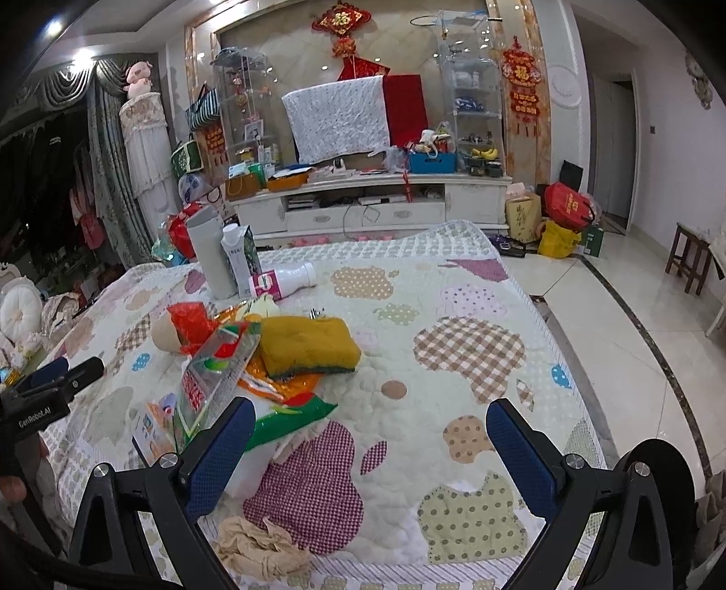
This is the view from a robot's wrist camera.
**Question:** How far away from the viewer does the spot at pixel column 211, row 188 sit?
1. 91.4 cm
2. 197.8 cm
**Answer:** 2. 197.8 cm

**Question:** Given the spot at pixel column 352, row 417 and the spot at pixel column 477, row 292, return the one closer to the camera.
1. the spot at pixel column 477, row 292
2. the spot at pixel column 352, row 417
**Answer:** 2. the spot at pixel column 352, row 417

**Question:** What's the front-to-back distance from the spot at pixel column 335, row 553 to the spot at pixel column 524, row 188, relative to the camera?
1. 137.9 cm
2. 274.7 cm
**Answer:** 1. 137.9 cm

